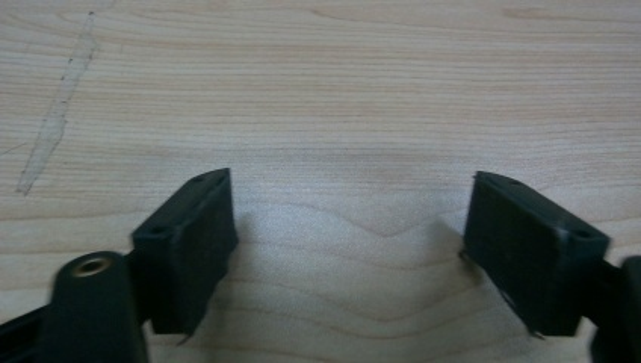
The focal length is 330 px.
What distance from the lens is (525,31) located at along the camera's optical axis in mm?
152

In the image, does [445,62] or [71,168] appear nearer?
[71,168]

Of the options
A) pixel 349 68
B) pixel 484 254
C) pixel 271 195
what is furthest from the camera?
pixel 349 68

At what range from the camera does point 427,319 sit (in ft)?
0.315

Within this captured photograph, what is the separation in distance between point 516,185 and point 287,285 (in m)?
0.069

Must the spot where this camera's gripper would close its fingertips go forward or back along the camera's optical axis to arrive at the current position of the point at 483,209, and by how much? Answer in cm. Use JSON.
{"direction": "back", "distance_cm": 2.9}

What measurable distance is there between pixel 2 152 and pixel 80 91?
3.6cm

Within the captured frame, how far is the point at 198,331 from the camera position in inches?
3.73

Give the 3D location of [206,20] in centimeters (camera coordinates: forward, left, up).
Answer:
(15.7, 5.5, 7.8)

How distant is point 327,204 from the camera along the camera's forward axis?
113mm

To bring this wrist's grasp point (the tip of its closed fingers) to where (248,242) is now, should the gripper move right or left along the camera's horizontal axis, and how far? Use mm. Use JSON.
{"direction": "left", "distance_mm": 33}

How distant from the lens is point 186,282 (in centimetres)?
6.5

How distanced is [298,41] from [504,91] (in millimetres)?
91

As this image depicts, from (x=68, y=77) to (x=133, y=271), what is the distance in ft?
0.404

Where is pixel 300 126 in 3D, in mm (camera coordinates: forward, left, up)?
(128, 8, 22)

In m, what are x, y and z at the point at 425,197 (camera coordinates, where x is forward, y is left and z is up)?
(0.114, -0.036, -0.005)

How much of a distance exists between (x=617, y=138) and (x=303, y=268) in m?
0.127

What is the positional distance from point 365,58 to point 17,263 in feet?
0.484

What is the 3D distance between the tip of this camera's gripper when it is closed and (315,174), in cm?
1.6

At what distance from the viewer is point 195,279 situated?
69 mm

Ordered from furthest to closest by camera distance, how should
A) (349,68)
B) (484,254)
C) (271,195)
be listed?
1. (349,68)
2. (271,195)
3. (484,254)

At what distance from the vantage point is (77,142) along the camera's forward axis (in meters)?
0.125

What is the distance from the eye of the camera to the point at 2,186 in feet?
0.383

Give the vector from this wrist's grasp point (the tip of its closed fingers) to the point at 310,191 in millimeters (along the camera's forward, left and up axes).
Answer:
(2, 13, 4)

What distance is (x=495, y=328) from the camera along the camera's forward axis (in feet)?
0.308

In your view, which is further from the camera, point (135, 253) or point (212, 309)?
point (212, 309)

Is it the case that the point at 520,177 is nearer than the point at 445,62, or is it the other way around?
the point at 520,177
